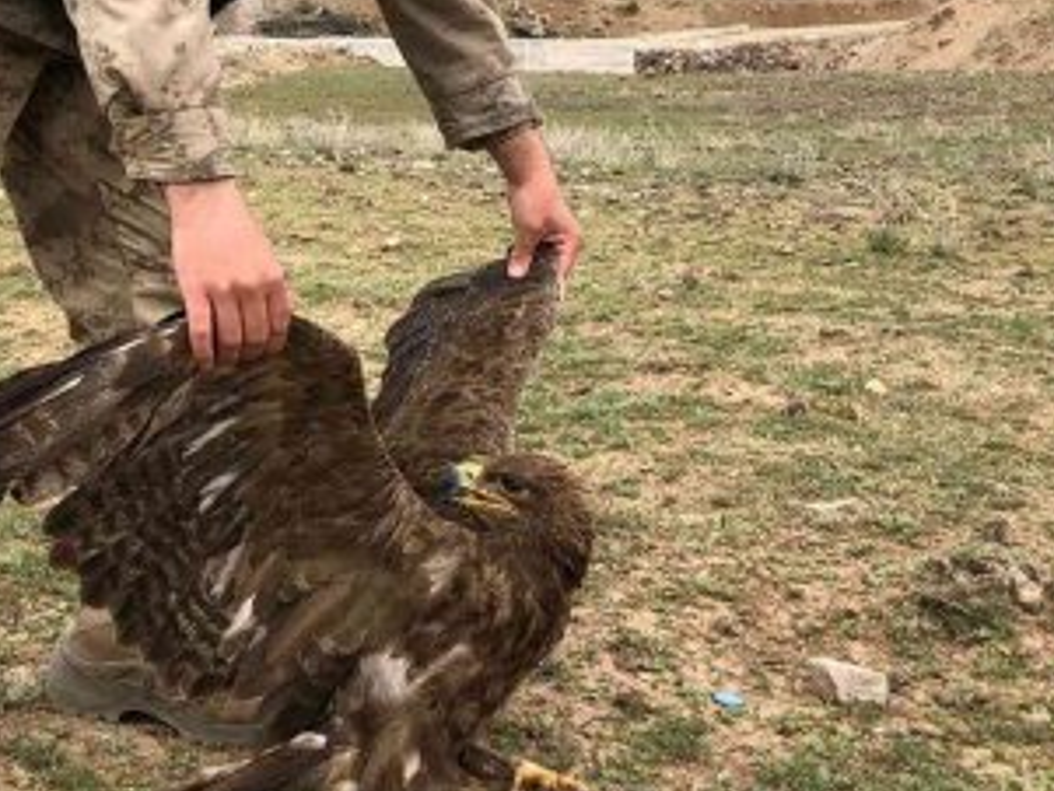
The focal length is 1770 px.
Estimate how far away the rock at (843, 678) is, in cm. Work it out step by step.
Opposite edges: (809, 675), (892, 693)
True size: about 16.8 cm
Apparent size = sqrt((892 - 809)^2 + (693 - 675)^2) = 85 px
Distance from the camera = focal length * true size / apparent size = 1770 * 16.8 / 85 = 349.8 cm
